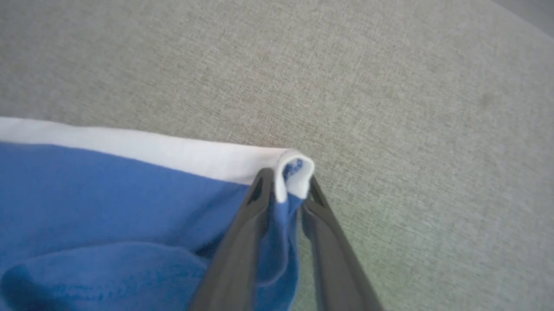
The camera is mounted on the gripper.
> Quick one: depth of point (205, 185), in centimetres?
Point (205, 185) sits about 9.1 centimetres away.
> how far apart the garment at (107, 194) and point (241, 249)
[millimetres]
Best guess: 63 millimetres.
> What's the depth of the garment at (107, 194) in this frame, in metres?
Approximately 0.083 metres.
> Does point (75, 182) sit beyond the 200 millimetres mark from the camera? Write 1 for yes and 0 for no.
0
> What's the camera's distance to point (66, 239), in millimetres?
That's 78 millimetres.
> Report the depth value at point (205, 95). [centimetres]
Somewhere near 10.2 centimetres.
